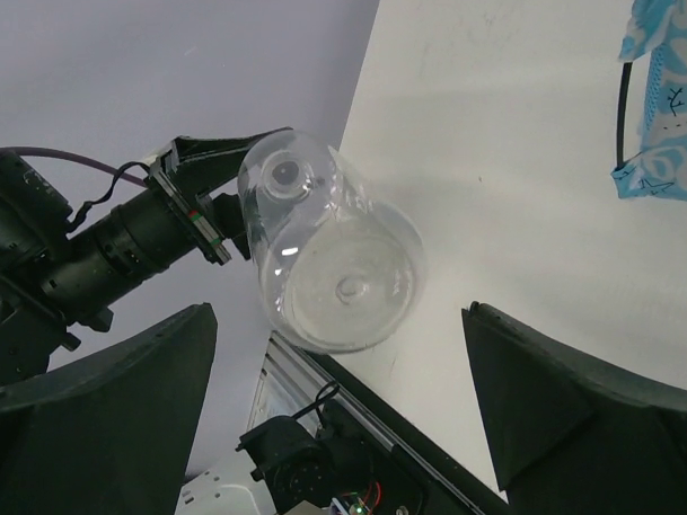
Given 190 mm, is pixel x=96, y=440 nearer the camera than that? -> yes
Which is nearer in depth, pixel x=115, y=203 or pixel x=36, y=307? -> pixel x=36, y=307
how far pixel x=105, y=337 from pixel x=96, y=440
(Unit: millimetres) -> 634 mm
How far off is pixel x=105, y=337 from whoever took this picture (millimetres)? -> 631 mm
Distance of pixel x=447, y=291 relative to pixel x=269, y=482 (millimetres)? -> 260 mm
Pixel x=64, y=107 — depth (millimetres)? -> 541 mm
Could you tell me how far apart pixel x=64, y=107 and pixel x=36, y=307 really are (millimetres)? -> 364 mm
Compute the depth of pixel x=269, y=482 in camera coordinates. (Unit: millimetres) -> 418 mm
